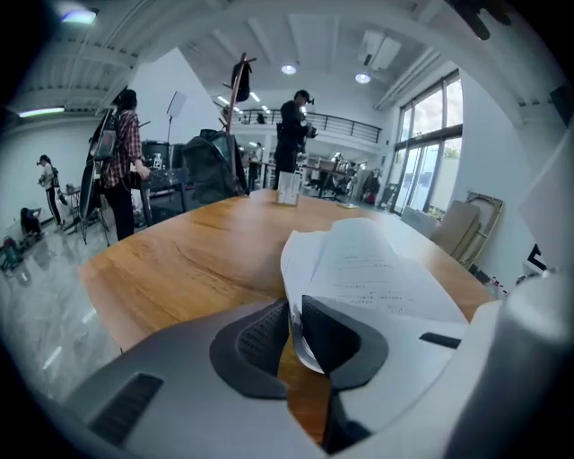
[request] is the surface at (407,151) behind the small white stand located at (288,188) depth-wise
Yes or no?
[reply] yes
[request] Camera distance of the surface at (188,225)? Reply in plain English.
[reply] Its depth is about 0.280 m.
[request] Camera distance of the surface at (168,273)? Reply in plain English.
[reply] 0.148 m from the camera.
